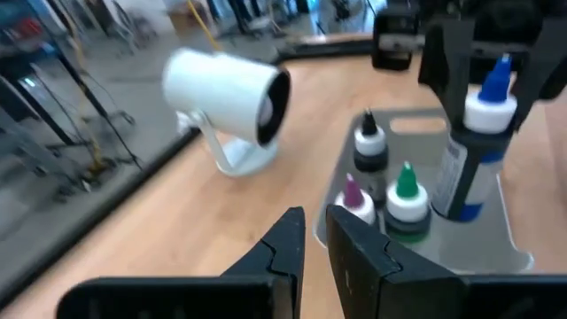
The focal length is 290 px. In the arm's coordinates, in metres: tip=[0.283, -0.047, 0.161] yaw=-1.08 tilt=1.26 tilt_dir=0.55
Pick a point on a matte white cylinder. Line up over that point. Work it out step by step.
Matte white cylinder: pixel (217, 83)
Spot straight below the gripper: below the image
Offset right in the image ~ -0.105 m
Offset up in the image ~ 0.267 m
Image right, in the arm's axes = (cos(yaw), sin(yaw)) = (cos(-1.08), sin(-1.08)) = (0.471, -0.882)
Image up, in the arm's axes = (-sin(yaw), cos(yaw)) = (0.882, 0.471)
Move = offset right * image right + offset up * image up = -0.105 * (0.471, -0.882) + 0.267 * (0.882, 0.471) = (0.186, 0.218) m
Target = tip + move = (0.283, -0.047) + (0.186, 0.218) = (0.469, 0.171) m
Length of the move = sqrt(0.186**2 + 0.218**2) = 0.287 m
Lined up before moving (within 0.02 m)? 0.287 >= 0.02, so no
